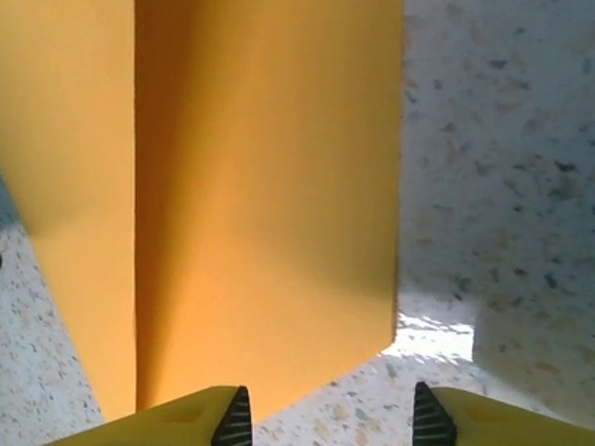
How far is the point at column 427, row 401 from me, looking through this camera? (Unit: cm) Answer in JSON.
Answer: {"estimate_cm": 8.3}
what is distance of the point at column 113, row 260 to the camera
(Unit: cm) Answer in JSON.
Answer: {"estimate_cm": 16.3}
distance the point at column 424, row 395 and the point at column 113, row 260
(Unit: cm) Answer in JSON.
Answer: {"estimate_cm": 10.7}
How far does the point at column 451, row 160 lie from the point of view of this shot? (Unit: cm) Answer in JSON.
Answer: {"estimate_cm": 9.0}
